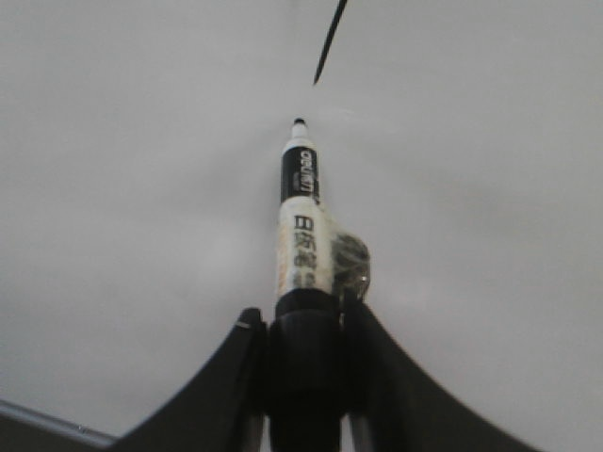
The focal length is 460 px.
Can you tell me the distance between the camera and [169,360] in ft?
0.987

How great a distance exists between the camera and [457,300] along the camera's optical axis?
8.87 inches

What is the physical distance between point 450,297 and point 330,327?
0.470ft

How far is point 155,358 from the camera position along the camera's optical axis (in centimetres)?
30.4

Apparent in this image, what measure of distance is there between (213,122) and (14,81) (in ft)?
0.355

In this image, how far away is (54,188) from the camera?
10.32 inches

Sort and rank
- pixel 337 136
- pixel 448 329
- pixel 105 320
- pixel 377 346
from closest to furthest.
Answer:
1. pixel 377 346
2. pixel 337 136
3. pixel 448 329
4. pixel 105 320

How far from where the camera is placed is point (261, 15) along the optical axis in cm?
19.2

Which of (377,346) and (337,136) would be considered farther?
(337,136)

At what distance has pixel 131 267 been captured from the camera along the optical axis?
0.273 m

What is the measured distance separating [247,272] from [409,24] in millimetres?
146

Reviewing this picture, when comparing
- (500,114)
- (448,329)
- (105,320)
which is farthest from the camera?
(105,320)

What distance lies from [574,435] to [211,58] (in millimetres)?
260

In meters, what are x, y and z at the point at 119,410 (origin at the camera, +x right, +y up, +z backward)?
(-0.131, -0.142, -0.341)

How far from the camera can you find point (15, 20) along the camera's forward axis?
0.222m

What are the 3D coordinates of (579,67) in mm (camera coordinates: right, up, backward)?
(102, 54, -170)

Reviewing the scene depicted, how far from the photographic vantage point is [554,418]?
240 mm

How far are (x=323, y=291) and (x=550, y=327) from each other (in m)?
0.147

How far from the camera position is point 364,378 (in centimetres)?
8.1

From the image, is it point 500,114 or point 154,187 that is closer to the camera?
point 500,114

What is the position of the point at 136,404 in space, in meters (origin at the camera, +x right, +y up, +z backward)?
(-0.115, -0.134, -0.332)

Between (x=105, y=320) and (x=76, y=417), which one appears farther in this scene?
(x=76, y=417)

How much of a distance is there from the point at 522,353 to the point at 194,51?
0.689 feet
